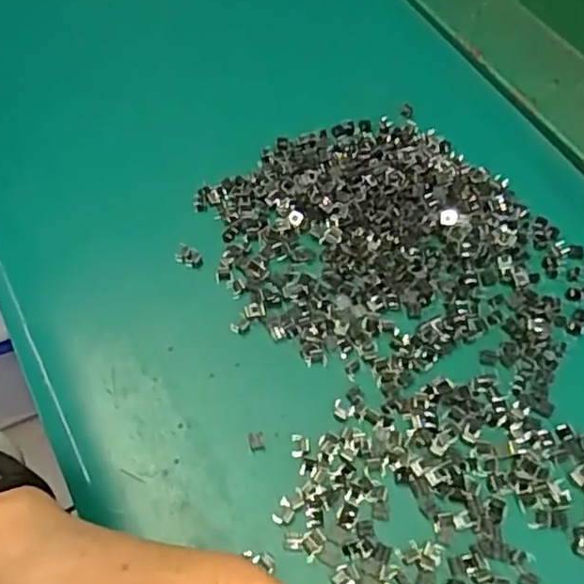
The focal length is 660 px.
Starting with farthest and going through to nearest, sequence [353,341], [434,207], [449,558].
[434,207], [353,341], [449,558]

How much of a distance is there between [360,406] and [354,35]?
343mm

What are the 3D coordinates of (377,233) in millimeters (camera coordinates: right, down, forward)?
(42, -29, 336)

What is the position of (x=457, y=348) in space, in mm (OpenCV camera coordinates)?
(74, 25, 315)

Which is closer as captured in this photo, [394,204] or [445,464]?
[445,464]

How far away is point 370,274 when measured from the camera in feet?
1.071

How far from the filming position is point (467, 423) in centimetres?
29.6

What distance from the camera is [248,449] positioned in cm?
28.7

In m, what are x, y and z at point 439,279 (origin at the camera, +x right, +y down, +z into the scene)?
(0.070, -0.006, 0.330)

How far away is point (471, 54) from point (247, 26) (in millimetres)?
207

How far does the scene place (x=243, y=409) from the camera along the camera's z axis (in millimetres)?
296

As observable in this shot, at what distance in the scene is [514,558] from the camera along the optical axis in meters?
0.274

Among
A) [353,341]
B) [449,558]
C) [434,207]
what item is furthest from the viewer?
[434,207]

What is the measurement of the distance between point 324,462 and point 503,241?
0.466 feet

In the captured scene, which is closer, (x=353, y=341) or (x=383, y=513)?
(x=383, y=513)

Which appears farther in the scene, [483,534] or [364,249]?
[364,249]

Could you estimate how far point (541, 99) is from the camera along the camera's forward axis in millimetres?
386

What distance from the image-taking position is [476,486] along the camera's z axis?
285 mm

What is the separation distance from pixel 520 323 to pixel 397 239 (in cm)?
6.8

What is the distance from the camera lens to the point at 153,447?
0.935ft

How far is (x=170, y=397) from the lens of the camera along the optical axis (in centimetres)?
29.8

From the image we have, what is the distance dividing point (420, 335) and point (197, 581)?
0.513ft

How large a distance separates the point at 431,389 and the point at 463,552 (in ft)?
0.215
